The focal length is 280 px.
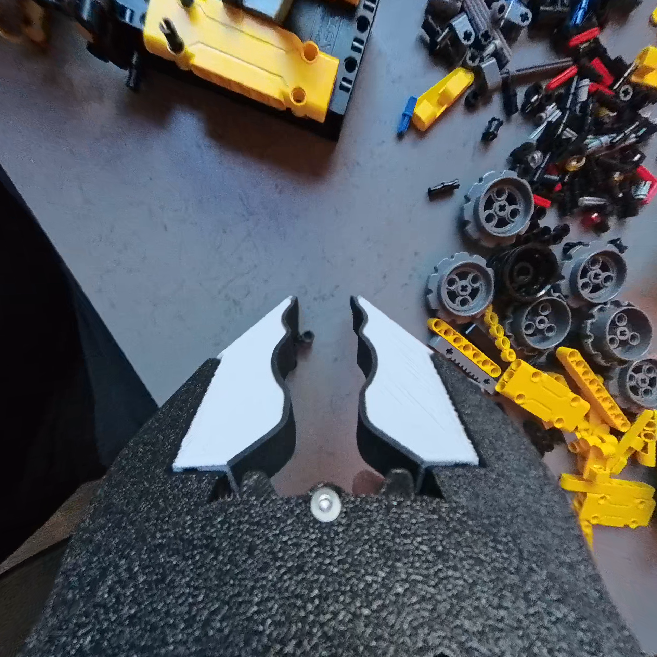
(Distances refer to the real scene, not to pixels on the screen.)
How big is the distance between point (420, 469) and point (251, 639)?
0.04 meters

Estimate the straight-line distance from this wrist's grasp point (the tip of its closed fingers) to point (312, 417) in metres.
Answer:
0.07

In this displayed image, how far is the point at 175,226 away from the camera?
0.15 meters

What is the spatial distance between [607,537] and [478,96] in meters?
0.32

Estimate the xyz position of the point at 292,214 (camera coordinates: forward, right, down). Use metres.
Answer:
(0.152, -0.020, -0.063)

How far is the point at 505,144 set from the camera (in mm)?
154

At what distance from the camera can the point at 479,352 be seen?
0.17 m

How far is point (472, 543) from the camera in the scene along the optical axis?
0.05 metres

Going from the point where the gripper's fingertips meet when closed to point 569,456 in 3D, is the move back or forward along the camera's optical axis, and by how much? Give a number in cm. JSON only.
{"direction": "forward", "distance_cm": 4.1}

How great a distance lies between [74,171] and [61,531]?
0.86 meters

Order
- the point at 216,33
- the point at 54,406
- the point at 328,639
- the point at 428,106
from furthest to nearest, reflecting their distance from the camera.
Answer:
the point at 54,406 → the point at 428,106 → the point at 216,33 → the point at 328,639

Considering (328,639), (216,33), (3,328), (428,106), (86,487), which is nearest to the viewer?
(328,639)

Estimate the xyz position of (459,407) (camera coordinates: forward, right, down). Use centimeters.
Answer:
(7.6, 3.6, 2.2)

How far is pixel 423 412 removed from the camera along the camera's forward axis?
7.5 cm

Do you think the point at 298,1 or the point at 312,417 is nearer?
the point at 298,1

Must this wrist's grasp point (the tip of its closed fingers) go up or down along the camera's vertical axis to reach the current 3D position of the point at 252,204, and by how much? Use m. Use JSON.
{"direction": "up", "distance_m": 0.053}

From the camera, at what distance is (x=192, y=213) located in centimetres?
14.7

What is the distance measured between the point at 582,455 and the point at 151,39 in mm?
324

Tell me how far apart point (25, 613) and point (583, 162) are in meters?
0.49

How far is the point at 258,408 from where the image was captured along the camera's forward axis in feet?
0.25

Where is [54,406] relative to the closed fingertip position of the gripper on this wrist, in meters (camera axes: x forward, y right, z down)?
(0.064, -0.215, 0.075)

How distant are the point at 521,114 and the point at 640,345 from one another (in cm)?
14.8

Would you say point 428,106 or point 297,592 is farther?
point 428,106

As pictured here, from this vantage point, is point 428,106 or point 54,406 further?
point 54,406

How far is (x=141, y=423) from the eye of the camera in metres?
0.23

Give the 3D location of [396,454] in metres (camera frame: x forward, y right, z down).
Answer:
(0.066, 0.016, 0.030)

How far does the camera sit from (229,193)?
0.15 meters
